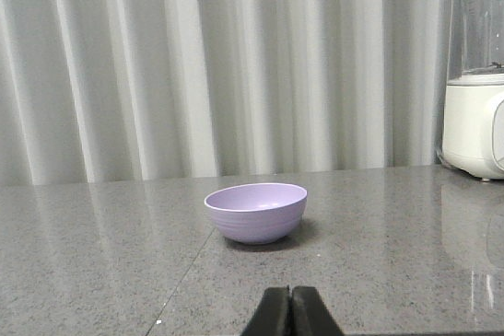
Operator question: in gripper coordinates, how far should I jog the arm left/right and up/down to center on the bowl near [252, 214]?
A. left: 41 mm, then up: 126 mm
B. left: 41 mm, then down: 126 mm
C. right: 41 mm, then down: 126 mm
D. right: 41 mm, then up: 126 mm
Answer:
B
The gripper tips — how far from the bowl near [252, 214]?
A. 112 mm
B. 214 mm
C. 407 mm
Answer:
C
